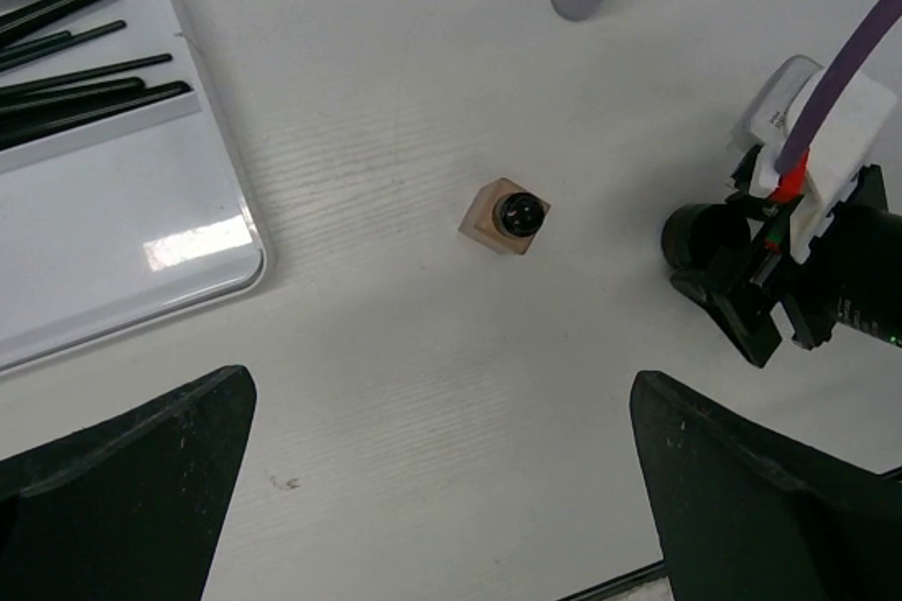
Is the horizontal gap from the white tray located at (94, 247) to the right edge bigger than half the image width?
yes
After mirroring the image left-to-right, is the white tray located at (94, 247) on the right or left side?
right
